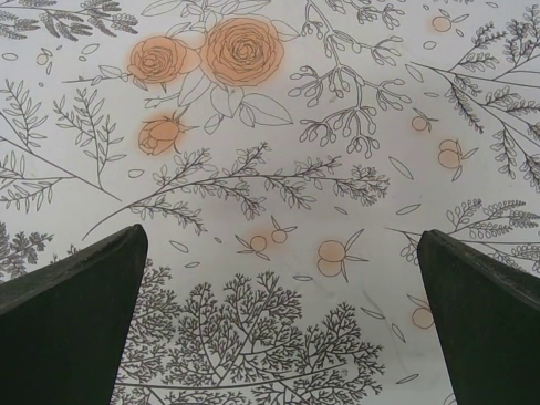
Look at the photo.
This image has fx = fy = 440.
What is the distance between the camera and the spot at (279, 30) (centimeters)? Format: JSON
=> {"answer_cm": 20.8}
Need depth of the spot at (416, 85) from the camera. In centimeters, please. Format: JSON
=> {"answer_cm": 19.6}
I'd like the distance from the camera to the spot at (314, 312). In centimeters, please. Format: JSON
=> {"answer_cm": 17.4}
Quick one: depth of the spot at (82, 137) (centimeters)? Format: JSON
=> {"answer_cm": 20.0}
What distance separates the spot at (278, 11) from the camera (centimeters)? Format: JSON
=> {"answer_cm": 21.1}
Check whether the distance from the camera to the spot at (424, 65) exceeds 47 cm. Format: JSON
=> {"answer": false}
Estimate depth: the spot at (356, 207). In centimeters, please. Format: JSON
=> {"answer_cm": 18.4}
How far is the spot at (424, 65) away from the spot at (278, 11) (centimeters)? Format: JSON
=> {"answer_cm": 7.6}
